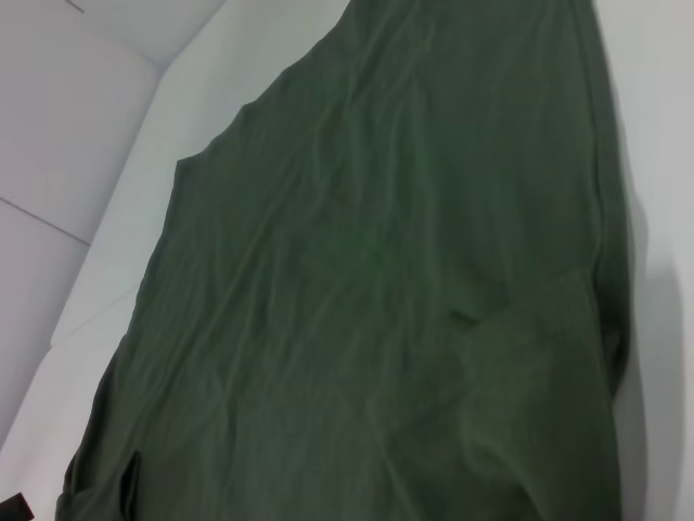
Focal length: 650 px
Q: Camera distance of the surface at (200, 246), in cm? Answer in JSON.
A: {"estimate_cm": 61.4}
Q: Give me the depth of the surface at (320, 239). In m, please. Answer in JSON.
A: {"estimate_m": 0.435}
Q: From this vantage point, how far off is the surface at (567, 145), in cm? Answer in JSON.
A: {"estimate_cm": 29.3}
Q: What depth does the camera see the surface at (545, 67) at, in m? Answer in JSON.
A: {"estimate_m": 0.335}
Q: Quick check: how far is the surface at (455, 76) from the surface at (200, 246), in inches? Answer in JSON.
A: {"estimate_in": 12.2}
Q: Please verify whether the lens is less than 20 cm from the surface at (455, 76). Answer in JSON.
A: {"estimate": false}
